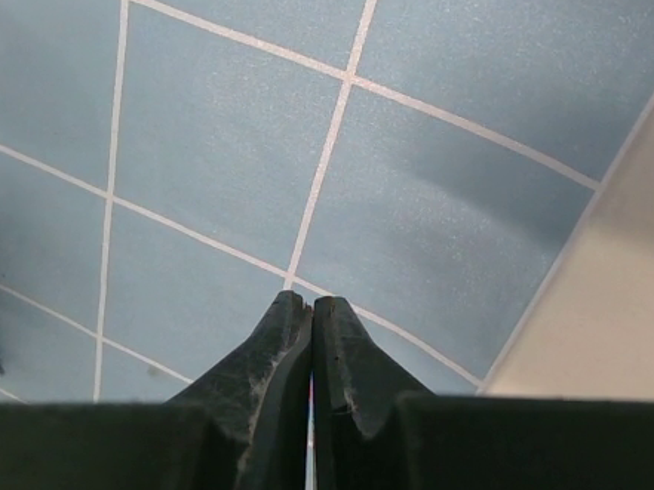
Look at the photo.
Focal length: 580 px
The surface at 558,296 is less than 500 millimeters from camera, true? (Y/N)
Y

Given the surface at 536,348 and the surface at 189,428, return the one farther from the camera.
The surface at 536,348

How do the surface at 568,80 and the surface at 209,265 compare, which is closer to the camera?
The surface at 568,80

